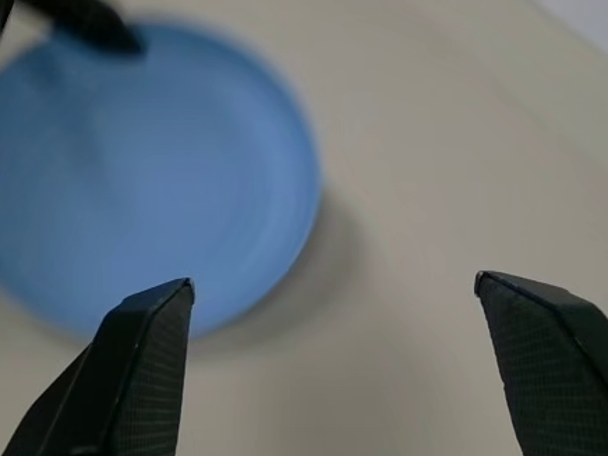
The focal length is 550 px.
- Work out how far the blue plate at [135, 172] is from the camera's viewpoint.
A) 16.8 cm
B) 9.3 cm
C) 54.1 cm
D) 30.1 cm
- D
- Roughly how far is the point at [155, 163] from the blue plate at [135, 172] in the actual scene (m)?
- 0.012 m
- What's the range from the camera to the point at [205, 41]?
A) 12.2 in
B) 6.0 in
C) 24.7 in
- A
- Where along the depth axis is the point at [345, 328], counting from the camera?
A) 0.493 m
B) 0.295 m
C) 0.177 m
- B
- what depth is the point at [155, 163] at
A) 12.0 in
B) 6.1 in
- A
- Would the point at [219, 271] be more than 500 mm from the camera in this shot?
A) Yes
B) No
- B
